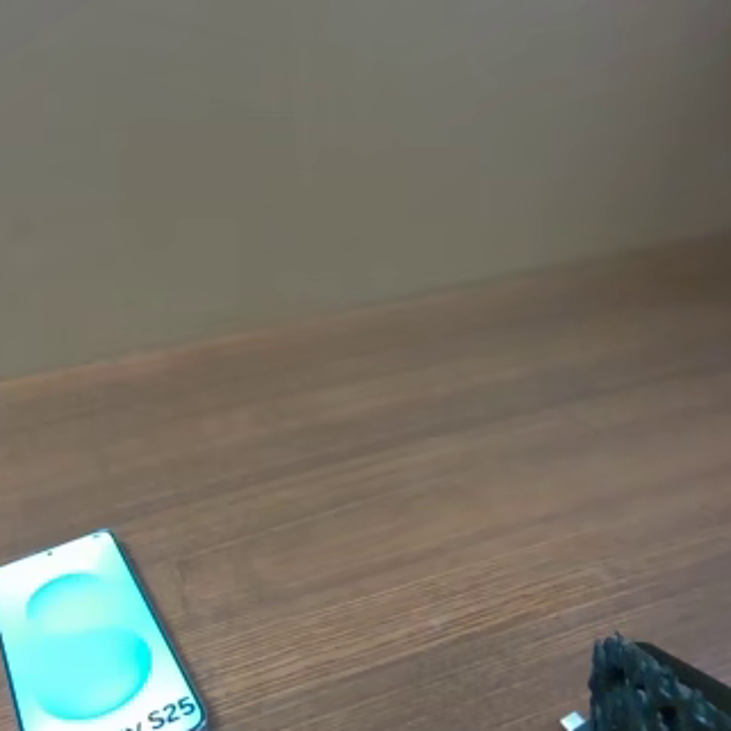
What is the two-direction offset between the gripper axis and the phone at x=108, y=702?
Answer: 63 millimetres left / 167 millimetres down.
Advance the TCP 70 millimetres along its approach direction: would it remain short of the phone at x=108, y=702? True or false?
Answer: True.
